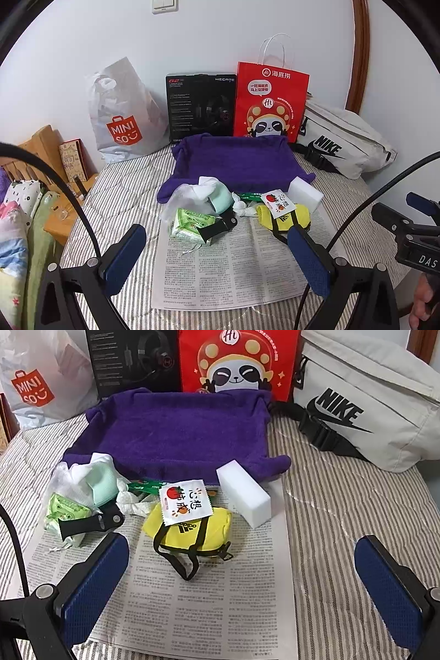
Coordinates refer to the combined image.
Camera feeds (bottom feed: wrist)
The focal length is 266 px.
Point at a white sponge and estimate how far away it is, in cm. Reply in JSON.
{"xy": [243, 492], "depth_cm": 32.0}
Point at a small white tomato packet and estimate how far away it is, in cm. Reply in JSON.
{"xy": [184, 502], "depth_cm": 32.9}
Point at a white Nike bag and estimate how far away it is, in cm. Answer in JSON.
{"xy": [387, 408], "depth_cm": 37.4}
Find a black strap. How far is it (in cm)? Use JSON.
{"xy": [91, 524], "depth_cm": 30.4}
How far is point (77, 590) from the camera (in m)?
0.065
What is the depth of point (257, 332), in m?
0.456
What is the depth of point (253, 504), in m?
0.308
